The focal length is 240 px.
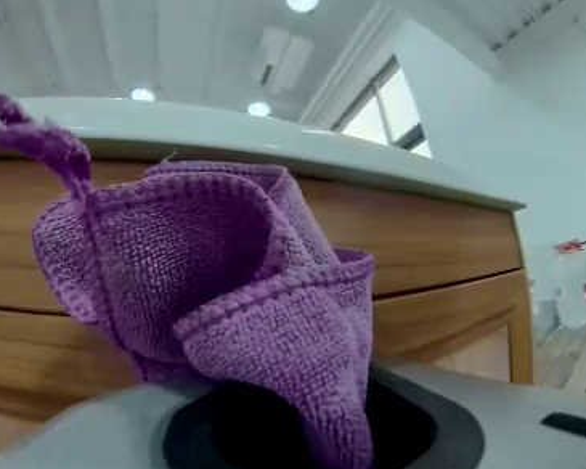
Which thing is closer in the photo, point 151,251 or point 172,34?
point 151,251

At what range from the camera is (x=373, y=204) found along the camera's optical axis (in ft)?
0.44

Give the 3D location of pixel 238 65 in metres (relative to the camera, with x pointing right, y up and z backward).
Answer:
(-1.332, 3.943, -4.865)

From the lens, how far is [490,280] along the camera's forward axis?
0.612 ft

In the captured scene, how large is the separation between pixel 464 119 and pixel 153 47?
6.31 metres

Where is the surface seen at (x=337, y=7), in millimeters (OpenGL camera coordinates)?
(765, 4238, -3383)

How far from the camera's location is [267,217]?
0.08m

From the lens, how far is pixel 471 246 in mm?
187

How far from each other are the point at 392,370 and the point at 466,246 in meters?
0.16

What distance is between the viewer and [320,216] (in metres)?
0.13

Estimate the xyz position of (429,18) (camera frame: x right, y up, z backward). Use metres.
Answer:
(1.082, 1.764, -1.356)

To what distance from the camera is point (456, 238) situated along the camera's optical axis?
18.1 centimetres

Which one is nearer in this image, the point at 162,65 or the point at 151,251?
the point at 151,251

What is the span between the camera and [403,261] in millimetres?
137

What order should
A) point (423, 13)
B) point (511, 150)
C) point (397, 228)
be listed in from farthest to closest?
point (511, 150) → point (423, 13) → point (397, 228)

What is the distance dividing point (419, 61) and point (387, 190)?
4.02 metres

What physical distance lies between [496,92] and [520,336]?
9.864 feet

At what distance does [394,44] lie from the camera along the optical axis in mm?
3194

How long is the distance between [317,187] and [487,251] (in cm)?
19.5

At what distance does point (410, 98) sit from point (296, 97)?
10.544 feet

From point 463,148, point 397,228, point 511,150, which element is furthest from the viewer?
point 463,148

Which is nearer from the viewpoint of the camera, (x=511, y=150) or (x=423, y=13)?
(x=423, y=13)

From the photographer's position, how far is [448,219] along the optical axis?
0.18 m
